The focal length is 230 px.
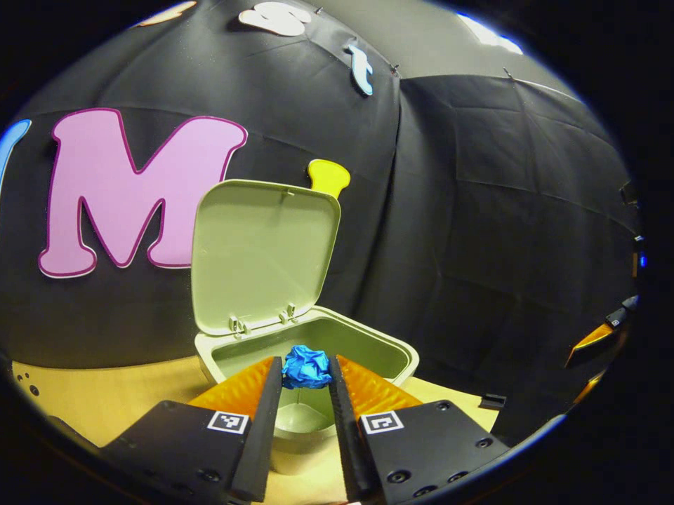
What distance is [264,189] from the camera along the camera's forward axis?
22.2 cm

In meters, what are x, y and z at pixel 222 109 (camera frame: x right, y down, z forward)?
(-0.189, -0.296, 0.284)

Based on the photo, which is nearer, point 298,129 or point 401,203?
point 298,129

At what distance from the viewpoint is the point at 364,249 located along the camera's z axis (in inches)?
32.10

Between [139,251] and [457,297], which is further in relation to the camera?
[457,297]

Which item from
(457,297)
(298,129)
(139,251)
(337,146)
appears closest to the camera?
(139,251)

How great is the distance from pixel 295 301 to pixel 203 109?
0.40 metres

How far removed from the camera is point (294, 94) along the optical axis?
15.10 inches

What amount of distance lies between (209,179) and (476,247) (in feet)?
2.77

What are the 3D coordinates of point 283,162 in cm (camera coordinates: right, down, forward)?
(-10.7, -22.1, 43.7)

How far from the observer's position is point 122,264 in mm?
235

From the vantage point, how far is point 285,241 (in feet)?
0.88

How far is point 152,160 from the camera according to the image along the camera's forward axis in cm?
23.0

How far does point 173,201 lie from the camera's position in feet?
0.92

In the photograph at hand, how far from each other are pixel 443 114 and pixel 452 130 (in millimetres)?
108

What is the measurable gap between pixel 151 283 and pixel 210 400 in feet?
1.13

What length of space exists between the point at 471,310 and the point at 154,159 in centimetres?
100.6

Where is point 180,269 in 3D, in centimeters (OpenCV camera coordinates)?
(-27.3, 3.3, 32.4)

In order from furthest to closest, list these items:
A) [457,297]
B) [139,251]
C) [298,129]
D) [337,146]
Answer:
[457,297] → [337,146] → [298,129] → [139,251]

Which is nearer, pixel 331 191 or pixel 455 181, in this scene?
pixel 331 191

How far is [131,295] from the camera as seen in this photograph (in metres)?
0.26

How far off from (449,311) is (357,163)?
0.68 m

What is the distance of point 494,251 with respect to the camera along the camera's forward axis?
2.213 ft
